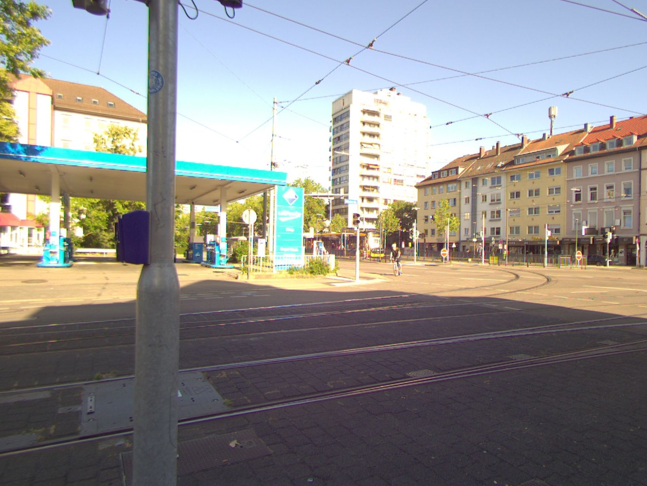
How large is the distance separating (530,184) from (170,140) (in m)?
73.3

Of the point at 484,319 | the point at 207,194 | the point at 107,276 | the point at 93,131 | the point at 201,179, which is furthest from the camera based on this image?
the point at 93,131

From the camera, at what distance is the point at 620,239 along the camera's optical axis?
54446 mm

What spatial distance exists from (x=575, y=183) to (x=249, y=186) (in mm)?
52032

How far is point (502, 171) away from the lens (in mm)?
71203

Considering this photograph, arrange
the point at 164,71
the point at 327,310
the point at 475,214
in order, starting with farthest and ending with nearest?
1. the point at 475,214
2. the point at 327,310
3. the point at 164,71

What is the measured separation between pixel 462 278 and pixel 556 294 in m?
5.78

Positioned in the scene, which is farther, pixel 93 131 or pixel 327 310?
pixel 93 131

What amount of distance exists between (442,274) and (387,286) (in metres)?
7.75

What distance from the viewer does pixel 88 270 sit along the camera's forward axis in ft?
60.4

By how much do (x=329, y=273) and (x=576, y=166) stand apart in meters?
55.1

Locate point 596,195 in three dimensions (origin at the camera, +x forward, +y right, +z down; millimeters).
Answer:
(57323, 37130, -6181)

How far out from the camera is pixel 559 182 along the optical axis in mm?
62275

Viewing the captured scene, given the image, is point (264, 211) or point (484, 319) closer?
point (484, 319)

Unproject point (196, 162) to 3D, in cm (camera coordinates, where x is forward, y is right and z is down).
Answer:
(2222, -634, -385)

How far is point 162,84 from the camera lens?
65.5 inches

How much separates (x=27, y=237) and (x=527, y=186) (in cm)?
6680

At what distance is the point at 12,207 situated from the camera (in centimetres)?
4950

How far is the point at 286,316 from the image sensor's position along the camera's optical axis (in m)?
8.18

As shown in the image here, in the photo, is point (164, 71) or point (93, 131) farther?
point (93, 131)

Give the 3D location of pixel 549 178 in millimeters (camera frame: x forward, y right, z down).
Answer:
(63563, 33915, -9311)

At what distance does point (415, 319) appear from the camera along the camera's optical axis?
794 centimetres

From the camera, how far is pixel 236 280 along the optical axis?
16.3 m
